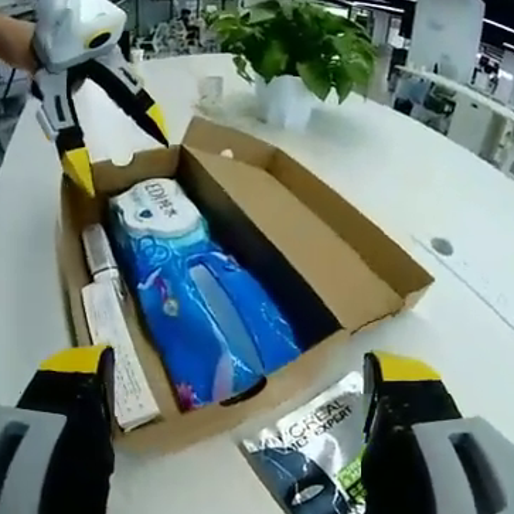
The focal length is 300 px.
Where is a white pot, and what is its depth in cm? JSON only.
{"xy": [286, 101], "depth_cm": 62.1}
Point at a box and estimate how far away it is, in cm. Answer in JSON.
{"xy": [333, 271], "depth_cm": 24.3}
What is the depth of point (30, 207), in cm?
38.4
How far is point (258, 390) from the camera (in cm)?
14.5
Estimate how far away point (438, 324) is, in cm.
26.3
